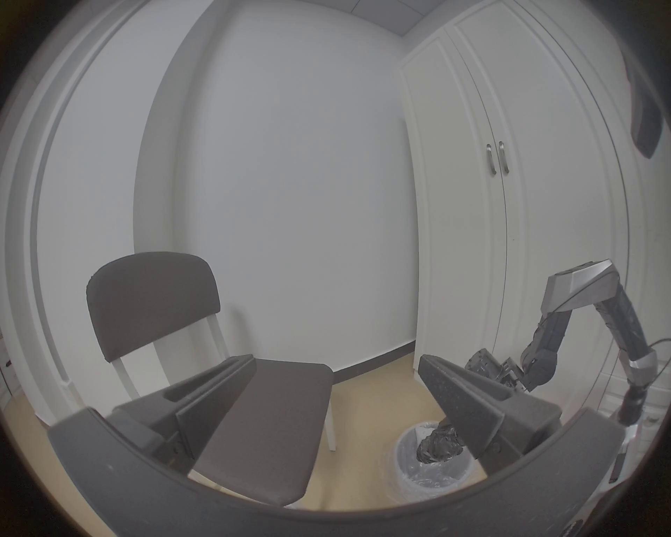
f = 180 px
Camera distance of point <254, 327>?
742 millimeters

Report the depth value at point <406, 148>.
974 millimeters

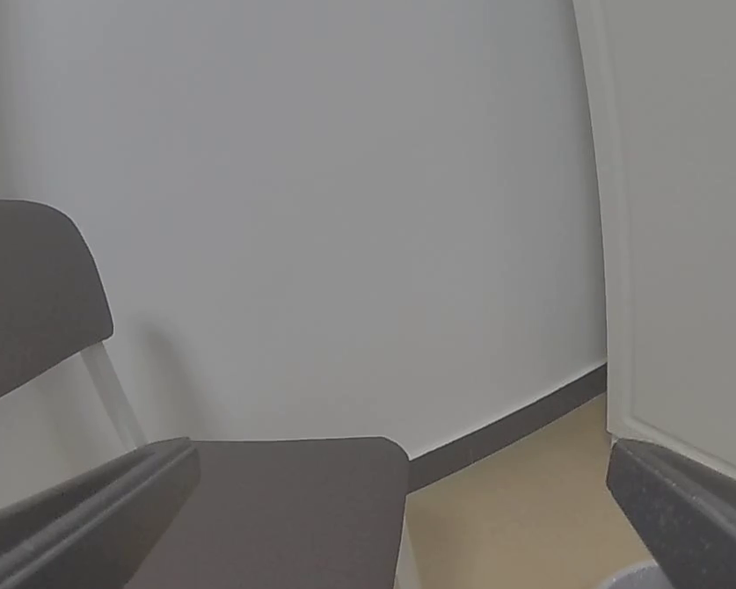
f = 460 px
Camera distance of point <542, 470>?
1007 millimeters

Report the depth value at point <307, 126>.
763 millimeters

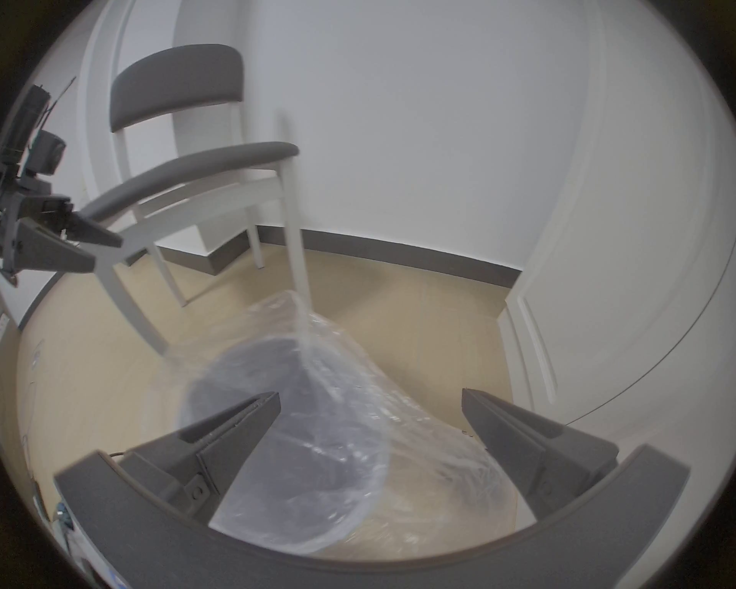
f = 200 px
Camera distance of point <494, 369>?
465 millimeters

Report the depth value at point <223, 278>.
677 millimeters

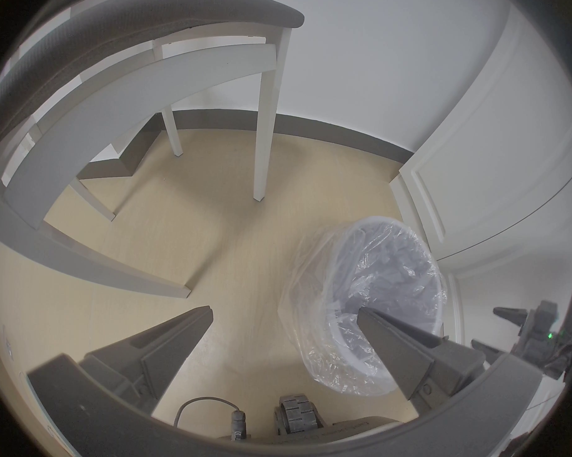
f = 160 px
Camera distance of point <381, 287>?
309 millimeters

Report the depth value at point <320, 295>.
169 millimeters

